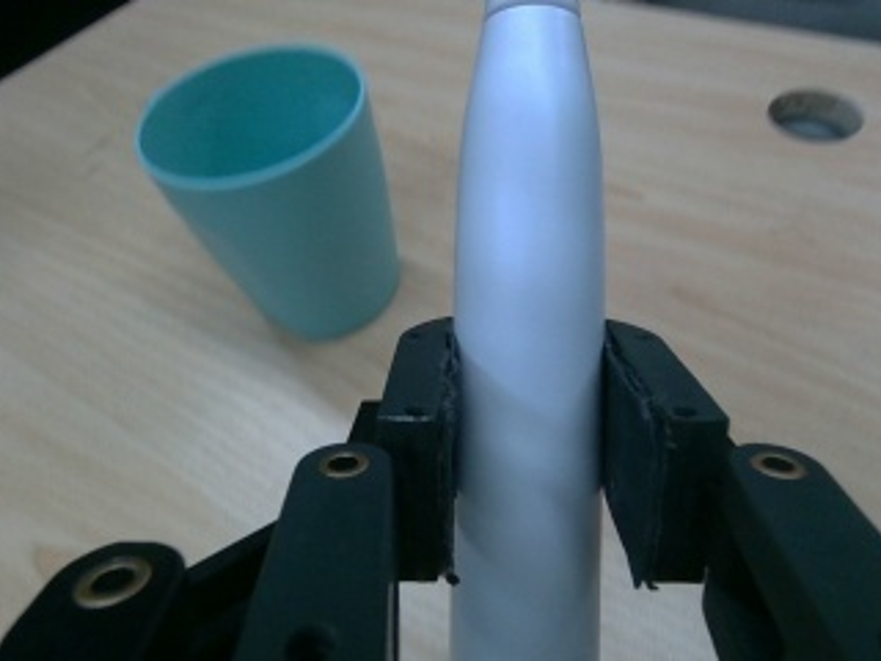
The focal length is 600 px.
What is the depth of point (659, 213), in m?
0.302
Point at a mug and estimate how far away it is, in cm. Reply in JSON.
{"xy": [271, 205], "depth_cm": 20.1}
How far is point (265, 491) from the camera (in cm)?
23.6
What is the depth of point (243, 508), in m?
0.233
